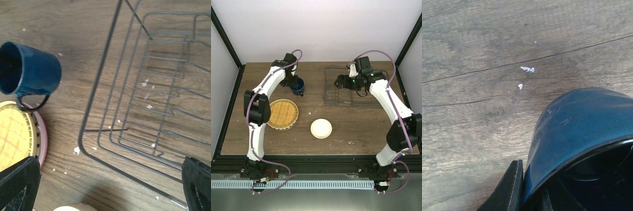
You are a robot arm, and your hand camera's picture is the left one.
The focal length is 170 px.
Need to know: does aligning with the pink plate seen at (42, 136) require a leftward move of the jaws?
yes
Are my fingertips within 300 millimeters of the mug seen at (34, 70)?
yes
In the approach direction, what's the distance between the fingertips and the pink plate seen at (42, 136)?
Around 22.9 centimeters to go.
